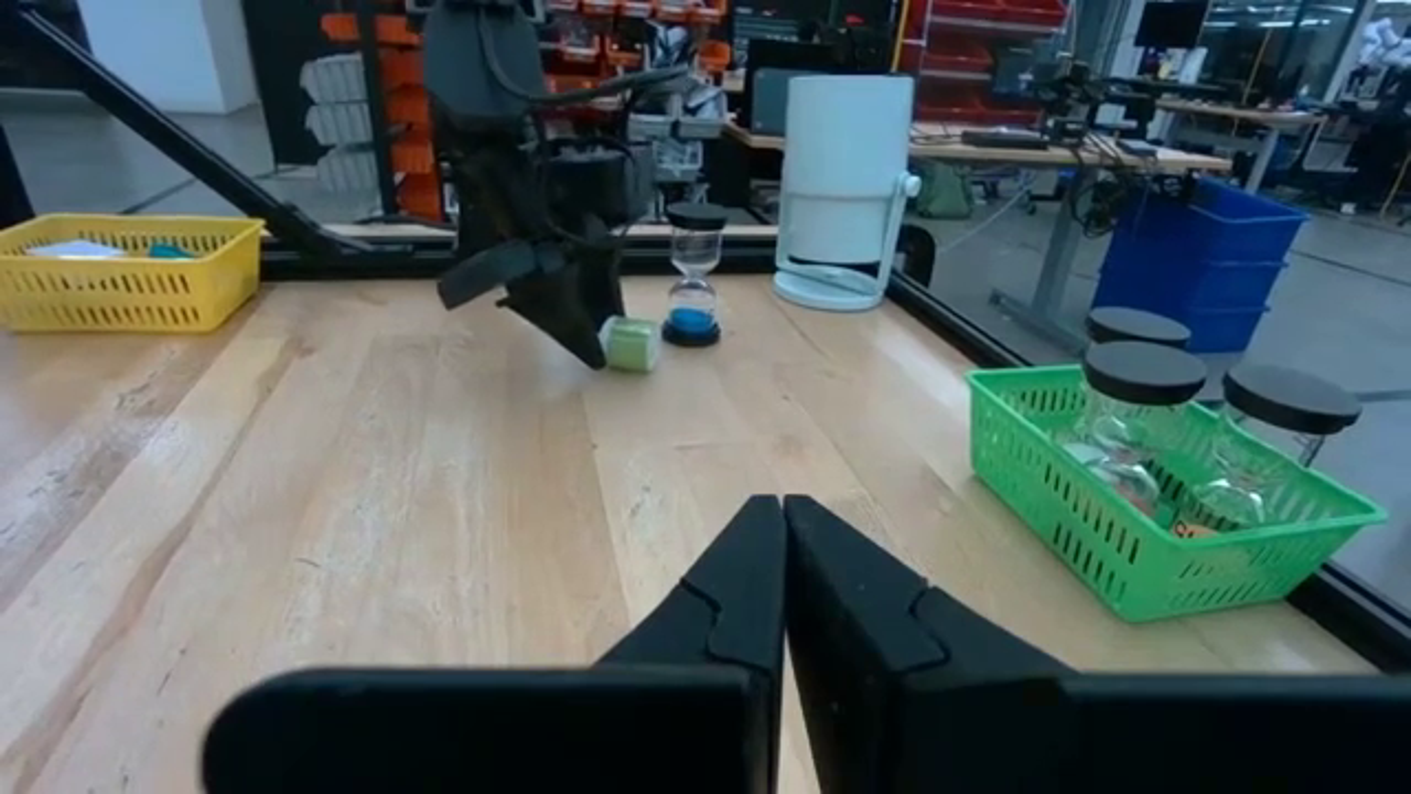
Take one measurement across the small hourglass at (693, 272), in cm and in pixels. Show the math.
True size ≈ 10.2 cm
Endpoints: (690, 345), (696, 204)
Size in the image = √((696 - 690)² + (345 - 204)²) = 141 px
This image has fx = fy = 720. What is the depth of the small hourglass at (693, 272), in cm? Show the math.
Distance = focal length × true size / size in the image = 720 × 10.2 / 141 = 52.1 cm
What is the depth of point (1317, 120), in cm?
402.5
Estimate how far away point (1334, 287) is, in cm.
347.6
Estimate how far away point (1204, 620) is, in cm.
31.1
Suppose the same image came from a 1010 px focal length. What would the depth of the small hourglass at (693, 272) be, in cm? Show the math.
Distance = focal length × true size / size in the image = 1010 × 10.2 / 141 = 73.1 cm
